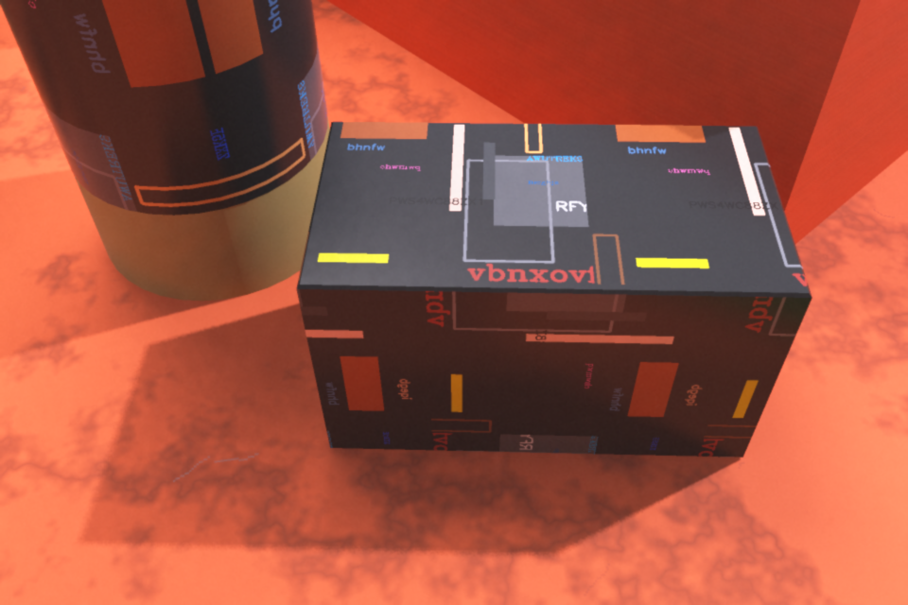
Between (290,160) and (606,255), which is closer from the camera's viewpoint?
(606,255)

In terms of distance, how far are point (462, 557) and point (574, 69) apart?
186 millimetres

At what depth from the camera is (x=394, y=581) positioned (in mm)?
235

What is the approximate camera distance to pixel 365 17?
1.379 feet

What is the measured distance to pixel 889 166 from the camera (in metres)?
0.348

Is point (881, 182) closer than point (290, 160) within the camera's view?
No

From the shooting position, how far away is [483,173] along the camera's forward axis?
237 millimetres

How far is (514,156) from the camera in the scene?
24.2 centimetres

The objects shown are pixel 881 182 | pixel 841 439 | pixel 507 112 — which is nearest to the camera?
pixel 841 439

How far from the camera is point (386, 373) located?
0.235 metres

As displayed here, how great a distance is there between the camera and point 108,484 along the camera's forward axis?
0.841 ft

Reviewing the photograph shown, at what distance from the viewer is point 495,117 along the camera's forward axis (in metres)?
0.373

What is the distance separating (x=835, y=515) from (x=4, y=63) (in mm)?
390

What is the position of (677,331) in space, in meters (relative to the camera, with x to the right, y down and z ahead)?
(0.055, 0.007, 0.218)

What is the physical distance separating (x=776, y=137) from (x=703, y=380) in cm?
9.2

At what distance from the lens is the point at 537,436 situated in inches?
10.01

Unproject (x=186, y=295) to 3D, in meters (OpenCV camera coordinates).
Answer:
(-0.092, -0.002, 0.303)

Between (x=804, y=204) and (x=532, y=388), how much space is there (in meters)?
0.130

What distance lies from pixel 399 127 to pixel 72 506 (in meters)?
0.143

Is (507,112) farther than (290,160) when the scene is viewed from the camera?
Yes

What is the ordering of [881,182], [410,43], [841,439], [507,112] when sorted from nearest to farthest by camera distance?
[841,439], [881,182], [507,112], [410,43]

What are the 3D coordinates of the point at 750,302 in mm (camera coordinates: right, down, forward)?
(70, 0, 209)
